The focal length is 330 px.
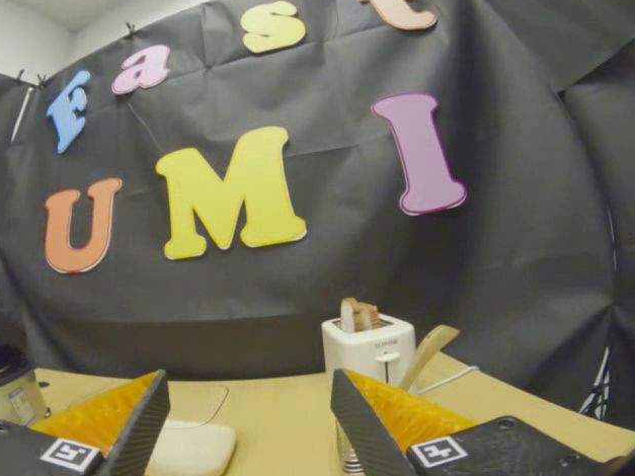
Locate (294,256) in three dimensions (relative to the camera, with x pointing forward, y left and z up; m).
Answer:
(0.740, 0.051, -0.046)

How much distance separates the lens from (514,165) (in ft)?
2.25

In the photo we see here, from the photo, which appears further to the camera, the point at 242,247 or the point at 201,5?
the point at 201,5

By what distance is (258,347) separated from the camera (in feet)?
2.39

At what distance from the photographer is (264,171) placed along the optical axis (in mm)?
774

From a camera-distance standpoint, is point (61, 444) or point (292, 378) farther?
point (292, 378)

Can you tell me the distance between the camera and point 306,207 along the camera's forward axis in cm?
75.3

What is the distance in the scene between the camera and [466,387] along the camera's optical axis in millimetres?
504

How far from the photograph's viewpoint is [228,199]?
775mm

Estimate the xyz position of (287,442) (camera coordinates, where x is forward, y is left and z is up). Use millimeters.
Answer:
(409, 26, -342)

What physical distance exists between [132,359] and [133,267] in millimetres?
291

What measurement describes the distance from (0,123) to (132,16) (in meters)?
1.30

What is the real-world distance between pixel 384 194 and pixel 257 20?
765 mm

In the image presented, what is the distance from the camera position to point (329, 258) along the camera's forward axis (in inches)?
28.78

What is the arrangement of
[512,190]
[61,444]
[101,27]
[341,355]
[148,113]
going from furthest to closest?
[101,27] → [148,113] → [512,190] → [341,355] → [61,444]

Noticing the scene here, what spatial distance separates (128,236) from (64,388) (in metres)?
0.53

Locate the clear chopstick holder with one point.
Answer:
(346,457)

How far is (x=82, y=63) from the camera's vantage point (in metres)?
0.98
